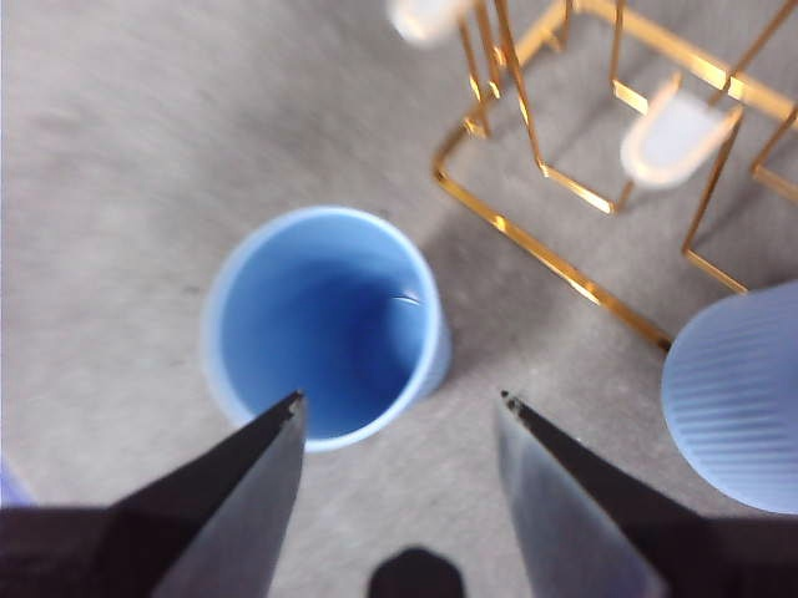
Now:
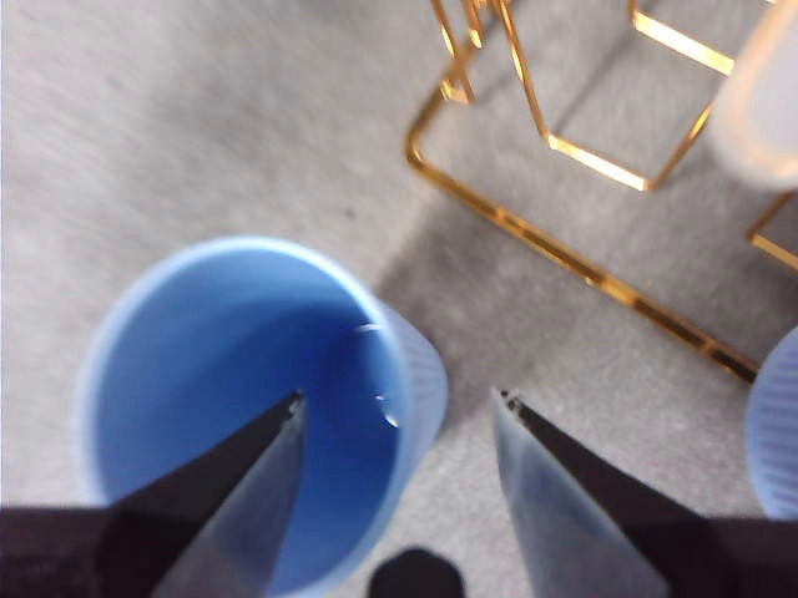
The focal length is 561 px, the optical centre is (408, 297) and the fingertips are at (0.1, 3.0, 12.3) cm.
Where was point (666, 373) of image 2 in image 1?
[617, 349]
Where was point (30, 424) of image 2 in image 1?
[107, 361]
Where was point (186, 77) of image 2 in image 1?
[265, 97]
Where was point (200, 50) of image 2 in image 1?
[278, 77]
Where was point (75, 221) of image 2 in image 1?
[161, 201]
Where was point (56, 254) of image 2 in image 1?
[143, 226]
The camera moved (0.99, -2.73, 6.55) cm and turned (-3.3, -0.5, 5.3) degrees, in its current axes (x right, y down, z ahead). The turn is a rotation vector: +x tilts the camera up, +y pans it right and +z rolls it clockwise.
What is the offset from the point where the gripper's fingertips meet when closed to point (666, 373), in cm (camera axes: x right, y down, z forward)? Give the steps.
Same point in image 1: (617, 349)
Lens distortion: small
Corrected for the turn = (617, 349) rotated by (3.3, 0.5, -5.3) degrees = (624, 297)
Disparity in y = 297 - 373 = -76 px
Pixels from centre = 297 - 297 = 0 px
Depth = (focal length · move down - pixels from centre · move ahead) / disparity = (561 · (-2.73) - 0 · 6.55) / (-76) = (-1531.53 - 0) / (-76) = -1531.53 / (-76) = 20.2 cm
Right of the camera = (x - centre x) · depth / focal length = (666 - 408) · 20.2 / 561 = 9.3 cm
Down from the camera = (y - centre y) · depth / focal length = (373 - 297) · 20.2 / 561 = 2.7 cm
Offset = (right, down, depth) - fingertips = (9.3, 2.7, 20.2) - (0.1, 3.0, 12.3) = (9.2, -0.3, 7.9) cm
Between the fingers? no
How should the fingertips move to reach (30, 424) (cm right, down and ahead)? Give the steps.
Same point in image 1: (107, 361)
Lens distortion: small
Corrected for the turn = (107, 361) rotated by (3.3, 0.5, -5.3) degrees = (121, 355)
Disparity in x = 121 - 30 = 91 px
Pixels from centre = 121 - 408 = -287 px
Depth = (focal length · move right - pixels from centre · move ahead) / disparity = (561 · 0.99 - (-287) · 6.55) / 91 = (555.39 - (-1879.85)) / 91 = 2435.24 / 91 = 26.8 cm
Right of the camera = (x - centre x) · depth / focal length = (30 - 408) · 26.8 / 561 = -18.1 cm
Down from the camera = (y - centre y) · depth / focal length = (424 - 297) · 26.8 / 561 = 6.1 cm
Offset = (right, down, depth) - fingertips = (-18.1, 6.1, 26.8) - (0.1, 3.0, 12.3) = (-18.2, 3.1, 14.5) cm
Between the fingers? no
